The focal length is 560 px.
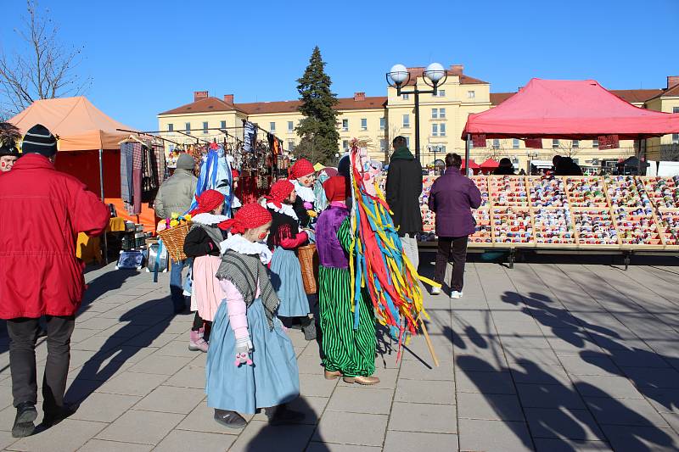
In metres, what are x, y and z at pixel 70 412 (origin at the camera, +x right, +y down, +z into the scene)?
(-1.92, 1.33, 3.96)

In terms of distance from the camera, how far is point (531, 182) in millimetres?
10336

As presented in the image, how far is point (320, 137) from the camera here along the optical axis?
6059 centimetres

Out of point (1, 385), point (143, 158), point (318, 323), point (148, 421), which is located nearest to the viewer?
point (148, 421)

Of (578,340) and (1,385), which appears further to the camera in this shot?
(578,340)

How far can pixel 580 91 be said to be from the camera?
10.9 metres

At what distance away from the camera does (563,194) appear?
10125 millimetres

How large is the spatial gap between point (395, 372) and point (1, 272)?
10.0ft

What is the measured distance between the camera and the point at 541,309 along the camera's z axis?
6.75 meters

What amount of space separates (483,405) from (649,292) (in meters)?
4.89

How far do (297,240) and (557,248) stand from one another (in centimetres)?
580

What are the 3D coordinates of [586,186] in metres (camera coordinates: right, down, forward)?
(4.51, -0.73, 10.15)

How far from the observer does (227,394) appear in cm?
360

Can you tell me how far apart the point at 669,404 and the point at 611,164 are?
38.2m

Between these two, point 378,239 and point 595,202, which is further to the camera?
point 595,202

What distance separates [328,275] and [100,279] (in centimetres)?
630

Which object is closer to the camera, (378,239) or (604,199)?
(378,239)

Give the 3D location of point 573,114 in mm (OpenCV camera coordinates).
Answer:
(4318, -2069, 10250)

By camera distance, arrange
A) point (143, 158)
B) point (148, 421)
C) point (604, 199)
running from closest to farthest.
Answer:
1. point (148, 421)
2. point (604, 199)
3. point (143, 158)

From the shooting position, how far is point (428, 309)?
6.90 meters

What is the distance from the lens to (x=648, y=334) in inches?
225

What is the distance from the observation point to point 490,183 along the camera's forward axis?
10.4 m

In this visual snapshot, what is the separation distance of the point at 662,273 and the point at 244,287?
8063mm
